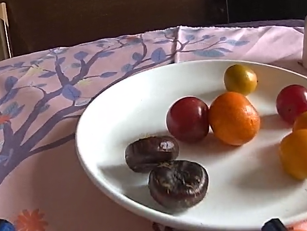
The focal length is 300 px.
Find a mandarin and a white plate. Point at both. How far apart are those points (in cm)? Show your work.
Mandarin: pixel (234, 118), depth ~ 23.4 cm
White plate: pixel (108, 131), depth ~ 28.1 cm
Difference in the image plane ~ 10.7 cm
Depth difference = 28.1 - 23.4 = 4.7 cm
Straight-line distance = sqrt(difference in the image plane**2 + depth difference**2) = sqrt(10.7**2 + 4.7**2) = 11.7 cm
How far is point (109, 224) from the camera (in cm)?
21.1
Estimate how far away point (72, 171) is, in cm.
26.4
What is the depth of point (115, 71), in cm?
44.9
